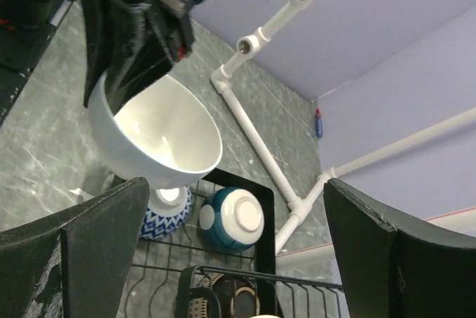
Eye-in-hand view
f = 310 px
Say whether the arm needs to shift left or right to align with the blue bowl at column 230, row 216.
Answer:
left
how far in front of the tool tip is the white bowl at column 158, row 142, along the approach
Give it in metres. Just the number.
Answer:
0.112
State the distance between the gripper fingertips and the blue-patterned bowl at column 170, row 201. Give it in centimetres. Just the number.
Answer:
29.5
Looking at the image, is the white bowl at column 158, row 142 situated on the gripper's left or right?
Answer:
left
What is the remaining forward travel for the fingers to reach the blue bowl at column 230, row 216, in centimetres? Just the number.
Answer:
14.6
